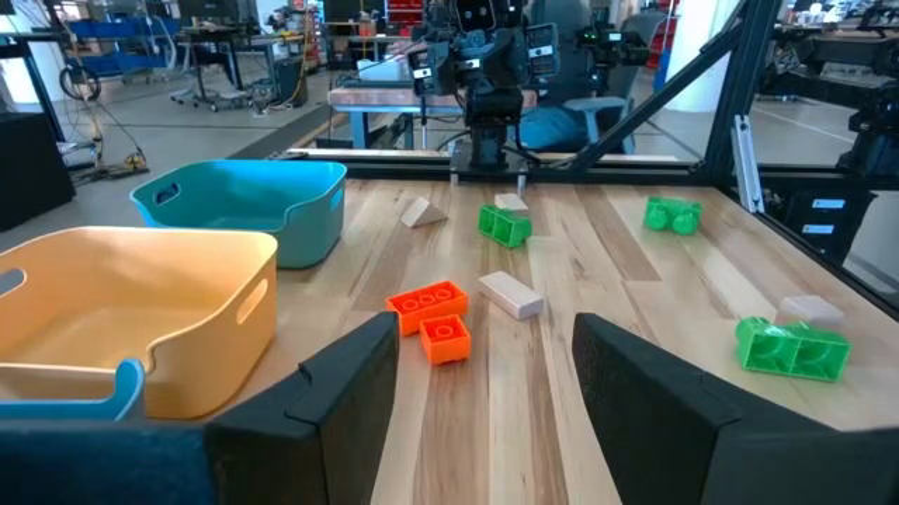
If the arm picks up objects in order from the right of the image to the left, which does it grab first, the small red-orange block at (x=444, y=331) or the green block at (x=801, y=351)?
A. the green block B. the small red-orange block
Answer: A
In the camera view, does sliding the small red-orange block at (x=444, y=331) toward the green block at (x=801, y=351) mean moving it left or right?
A. right B. left
Answer: A
Which half of the picture (left or right) would you mask so that the part of the teal bin at (x=273, y=197) stays visible?
A. right B. left
Answer: A
If the teal bin at (x=273, y=197) must leave the photo by the nearest side, which way does it travel, right or left?
A. left B. right
Answer: A
